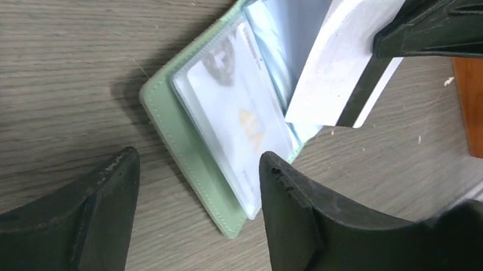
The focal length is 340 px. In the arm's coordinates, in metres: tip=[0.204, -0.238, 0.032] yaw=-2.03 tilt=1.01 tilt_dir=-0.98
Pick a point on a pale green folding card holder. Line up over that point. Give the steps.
Pale green folding card holder: pixel (186, 147)
Going straight down, the gripper lands at: (185, 156)
Error right in the image ~ 0.000 m
Error up in the image ~ 0.004 m
Image right, in the arm's axes = (cos(yaw), sin(yaw)) = (cos(-2.03), sin(-2.03)) = (-0.443, -0.896)
Image up, in the arm's axes = (-sin(yaw), cos(yaw)) = (0.896, -0.443)
Move = error right * image right + error up * image up = 0.000 * (-0.443, -0.896) + 0.004 * (0.896, -0.443) = (0.004, -0.002) m
New position = tip + move = (0.204, -0.238) + (0.004, -0.002) = (0.208, -0.240) m
Distance to move = sqrt(0.004**2 + (-0.002)**2) = 0.004 m
Already lined up (within 0.02 m)? 0.004 < 0.02, so yes
